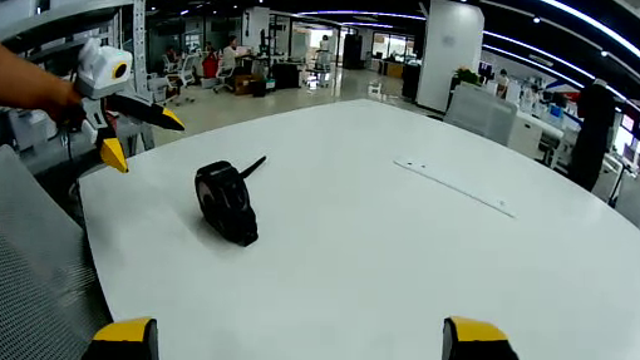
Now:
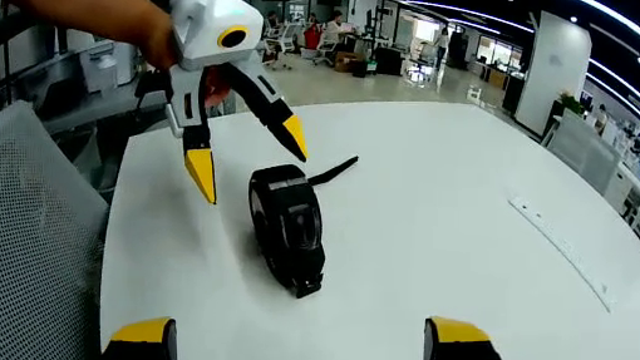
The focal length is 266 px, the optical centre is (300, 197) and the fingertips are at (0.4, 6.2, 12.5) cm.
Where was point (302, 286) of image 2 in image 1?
[246, 237]
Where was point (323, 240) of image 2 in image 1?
[251, 205]
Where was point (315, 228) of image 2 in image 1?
[244, 195]
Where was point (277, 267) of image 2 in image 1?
[225, 228]
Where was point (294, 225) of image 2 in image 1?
[230, 191]
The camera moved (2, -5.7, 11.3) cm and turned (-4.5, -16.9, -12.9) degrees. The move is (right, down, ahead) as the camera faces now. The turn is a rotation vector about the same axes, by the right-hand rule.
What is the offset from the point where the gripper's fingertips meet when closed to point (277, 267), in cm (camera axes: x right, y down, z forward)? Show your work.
Match in image 1: (225, 228)
Lens distortion: small
Corrected for the turn = (225, 228) rotated by (4.5, 16.9, 12.9) degrees = (302, 198)
Disparity in y = 198 − 267 = -69 px
Pixels from centre = 198 − 197 = 1 px
Depth = (focal length × move down − pixels from centre × move ahead) ÷ disparity = (266 × (-5.7) − 1 × 11.3) ÷ (-69) = (-1516.2 − 11.3) ÷ (-69) = -1527.5 ÷ (-69) = 22.1 cm
Right of the camera ≈ -2.0 cm
Down from the camera ≈ 6.1 cm
Offset = (right, down, depth) − fingertips = (-2.0, 6.1, 22.1) − (0.4, 6.2, 12.5) = (-2.4, -0.1, 9.6) cm
Between the fingers? no
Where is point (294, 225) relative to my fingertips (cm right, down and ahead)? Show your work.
Match in image 1: (230, 191)
Lens distortion: small
Corrected for the turn = (230, 191) rotated by (4.5, 16.9, 12.9) degrees = (315, 164)
Disparity in y = 164 − 225 = -61 px
Pixels from centre = 164 − 197 = -33 px
Depth = (focal length × move down − pixels from centre × move ahead) ÷ disparity = (266 × (-5.7) − (-33) × 11.3) ÷ (-61) = (-1516.2 − (-372.9)) ÷ (-61) = -1143.3 ÷ (-61) = 18.7 cm
Right of the camera = (x − centre x) × depth ÷ focal length = (294 − 300) × 18.7 ÷ 266 = -0.4 cm
Down from the camera = (y − centre y) × depth ÷ focal length = (225 − 197) × 18.7 ÷ 266 = 2.0 cm
Offset = (right, down, depth) − fingertips = (-0.4, 2.0, 18.7) − (0.4, 6.2, 12.5) = (-0.8, -4.2, 6.2) cm
Between the fingers? no
